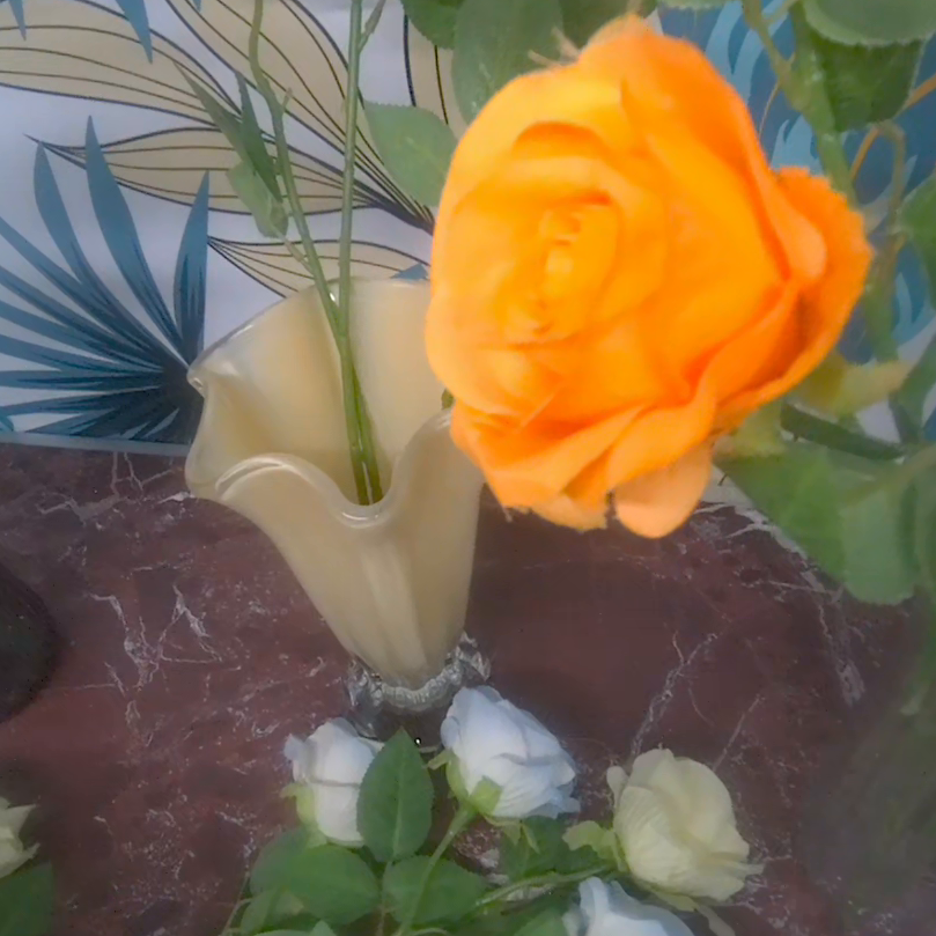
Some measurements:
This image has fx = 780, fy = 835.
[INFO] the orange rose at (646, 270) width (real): 0.059 m
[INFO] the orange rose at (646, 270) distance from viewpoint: 0.105 m
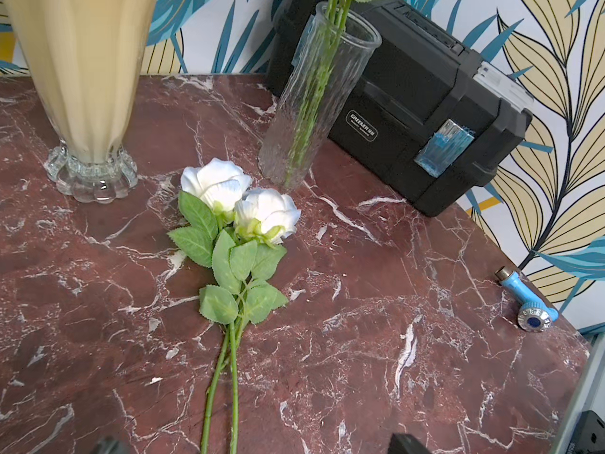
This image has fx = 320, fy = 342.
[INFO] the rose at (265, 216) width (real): 0.072 m
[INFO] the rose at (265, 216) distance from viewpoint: 0.361 m
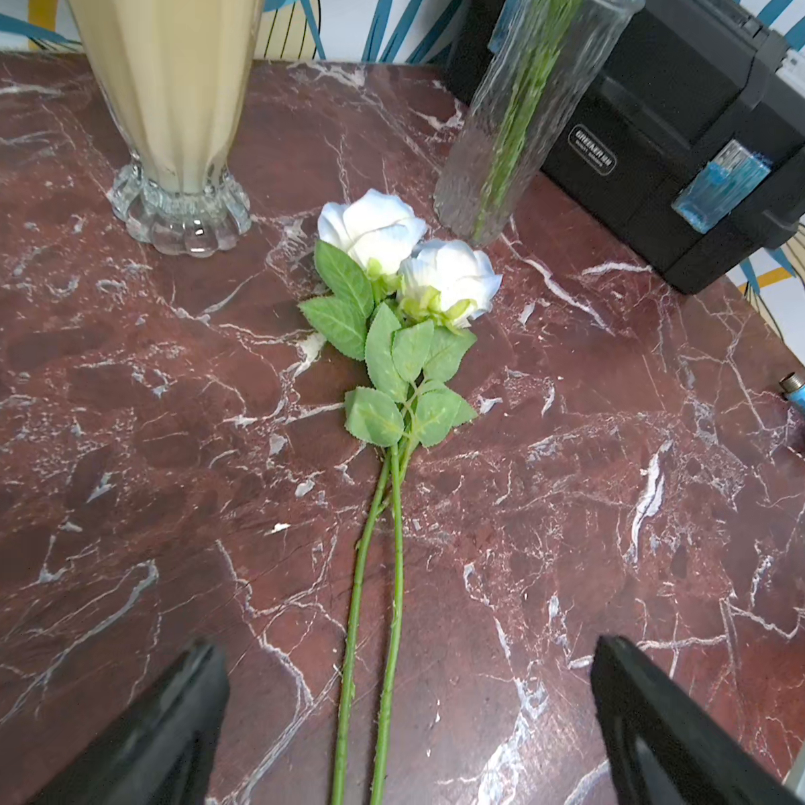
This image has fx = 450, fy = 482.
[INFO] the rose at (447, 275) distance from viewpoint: 0.327 m
